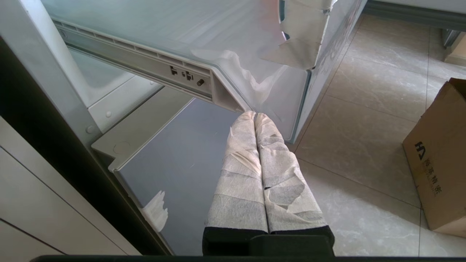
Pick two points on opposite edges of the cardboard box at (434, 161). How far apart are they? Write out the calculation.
Physical size ≈ 57.7 cm
Edge pixels: (434, 99), (434, 231)
Size in pixels = 231 − 99 = 132 px
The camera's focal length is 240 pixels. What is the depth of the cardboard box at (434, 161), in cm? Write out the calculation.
Distance = focal length × physical size / size in pixels = 240 × 57.7 / 132 = 104.9 cm
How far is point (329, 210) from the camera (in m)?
1.07
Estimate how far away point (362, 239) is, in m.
1.00
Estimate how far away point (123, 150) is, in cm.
28.5
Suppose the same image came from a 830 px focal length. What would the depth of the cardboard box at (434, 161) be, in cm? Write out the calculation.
Distance = focal length × physical size / size in pixels = 830 × 57.7 / 132 = 362.8 cm
